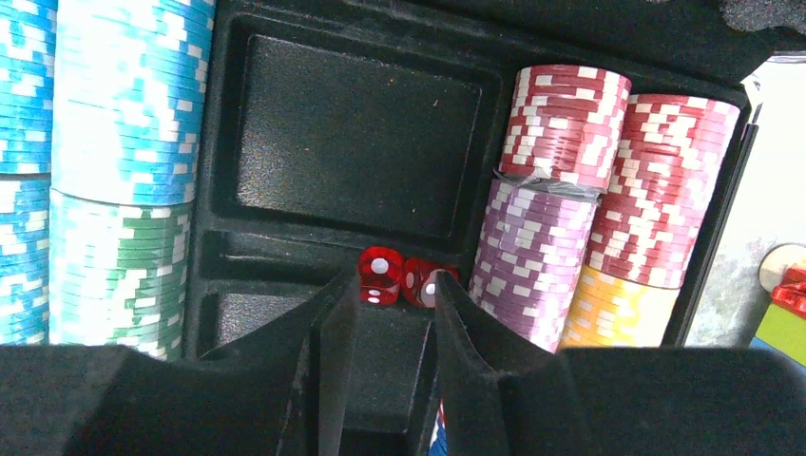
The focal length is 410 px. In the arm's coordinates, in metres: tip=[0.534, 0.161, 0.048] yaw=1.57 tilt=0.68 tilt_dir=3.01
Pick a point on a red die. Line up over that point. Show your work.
Red die: pixel (378, 260)
Spot straight below the gripper: (393, 268)
Gap right in the picture ≈ -0.005 m
Gap up in the picture ≈ 0.004 m
Picture right, in the arm's axes = (cos(yaw), sin(yaw)) = (cos(1.57), sin(1.57)) = (0.001, 1.000)
Picture up, in the arm's axes = (-sin(yaw), cos(yaw)) = (-1.000, 0.001)
Move = gap right × picture right + gap up × picture up = -0.005 × (0.001, 1.000) + 0.004 × (-1.000, 0.001) = (-0.004, -0.005) m
Target = tip + move = (0.534, 0.161) + (-0.004, -0.005) = (0.530, 0.156) m
Length of the move = √((-0.004)² + (-0.005)²) = 0.006 m
Lined up before the move (within 0.02 m)? 0.006 < 0.02, so yes
